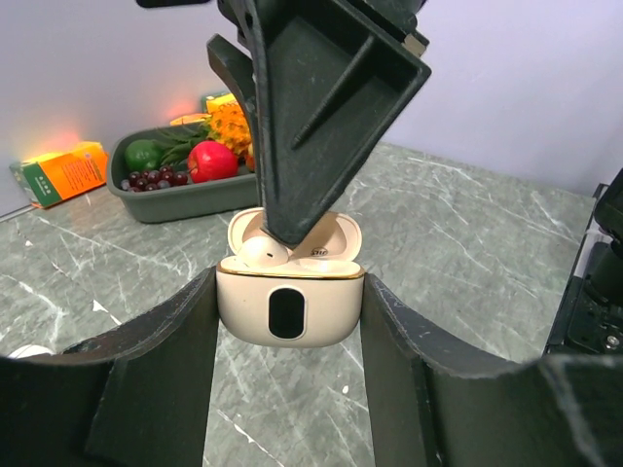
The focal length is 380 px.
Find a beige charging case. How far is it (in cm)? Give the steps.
Pixel: (302, 302)
Edges: (217, 284), (363, 277)
Span in pixels = sqrt((363 - 217)^2 + (284 - 277)^2) = 146 px
Real span: about 5.1 cm
Depth = focal length * real span / span in pixels = 380 * 5.1 / 146 = 13.3 cm
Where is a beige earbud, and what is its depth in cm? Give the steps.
Pixel: (260, 252)
Edges: (238, 251), (287, 251)
Span in pixels = 287 - 238 = 49 px
Real span: about 1.7 cm
Depth = focal length * real span / span in pixels = 380 * 1.7 / 49 = 13.2 cm
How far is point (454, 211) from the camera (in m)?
0.58
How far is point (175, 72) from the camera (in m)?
0.77
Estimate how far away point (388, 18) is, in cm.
13.8
